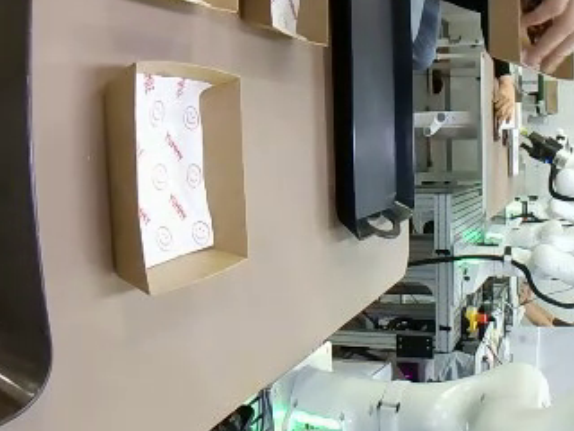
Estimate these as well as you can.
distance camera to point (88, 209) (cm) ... 38.9
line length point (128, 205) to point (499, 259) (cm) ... 224.3
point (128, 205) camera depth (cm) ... 39.5
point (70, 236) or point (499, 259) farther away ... point (499, 259)
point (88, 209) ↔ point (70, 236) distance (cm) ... 2.2
